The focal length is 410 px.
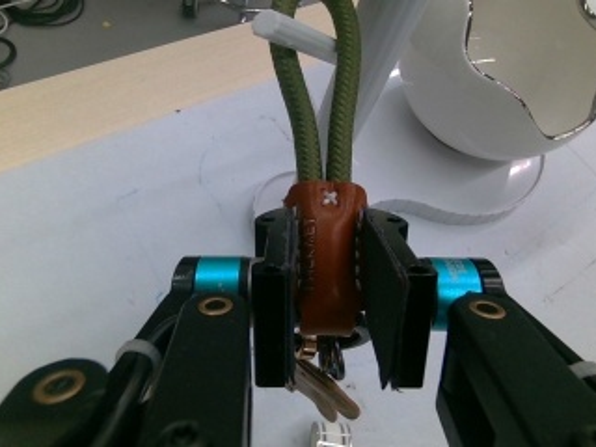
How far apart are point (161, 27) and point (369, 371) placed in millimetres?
1267

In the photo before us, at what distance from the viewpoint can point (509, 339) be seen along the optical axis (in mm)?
65

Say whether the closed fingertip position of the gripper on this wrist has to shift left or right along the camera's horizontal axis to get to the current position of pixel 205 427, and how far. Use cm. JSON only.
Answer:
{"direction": "left", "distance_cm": 1.8}

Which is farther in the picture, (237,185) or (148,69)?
(148,69)

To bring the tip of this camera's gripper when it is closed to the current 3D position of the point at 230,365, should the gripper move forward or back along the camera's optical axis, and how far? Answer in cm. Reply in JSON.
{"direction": "back", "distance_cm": 5.6}

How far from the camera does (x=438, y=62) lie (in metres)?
0.235

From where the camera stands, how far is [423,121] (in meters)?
0.276

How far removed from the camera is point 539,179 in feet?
0.987

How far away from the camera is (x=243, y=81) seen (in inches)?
13.04

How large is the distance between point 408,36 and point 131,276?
18.5 cm

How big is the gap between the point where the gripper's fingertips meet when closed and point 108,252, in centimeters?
16.4

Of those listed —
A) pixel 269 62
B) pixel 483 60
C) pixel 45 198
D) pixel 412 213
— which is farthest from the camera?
pixel 269 62

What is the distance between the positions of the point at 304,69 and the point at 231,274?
0.270 m

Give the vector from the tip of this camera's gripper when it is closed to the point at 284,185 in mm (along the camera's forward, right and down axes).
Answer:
(141, -16, -32)

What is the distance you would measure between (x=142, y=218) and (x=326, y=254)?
180 mm

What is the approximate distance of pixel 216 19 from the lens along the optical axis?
1257 millimetres

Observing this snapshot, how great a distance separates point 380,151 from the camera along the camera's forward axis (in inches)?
11.15

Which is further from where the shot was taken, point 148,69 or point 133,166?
point 148,69

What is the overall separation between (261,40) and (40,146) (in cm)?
20.1

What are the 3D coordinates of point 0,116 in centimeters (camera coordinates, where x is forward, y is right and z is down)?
(27.5, -20.7, -7.5)

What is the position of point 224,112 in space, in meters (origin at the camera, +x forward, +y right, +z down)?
(0.289, -0.053, -0.080)

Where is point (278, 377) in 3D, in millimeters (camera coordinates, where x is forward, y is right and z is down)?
(79, -4, 30)

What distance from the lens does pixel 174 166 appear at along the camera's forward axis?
26.2cm

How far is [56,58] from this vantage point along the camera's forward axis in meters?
1.078

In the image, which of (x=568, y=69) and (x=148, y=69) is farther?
(x=148, y=69)

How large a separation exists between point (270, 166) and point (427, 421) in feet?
0.594

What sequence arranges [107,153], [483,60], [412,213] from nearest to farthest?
[107,153]
[412,213]
[483,60]
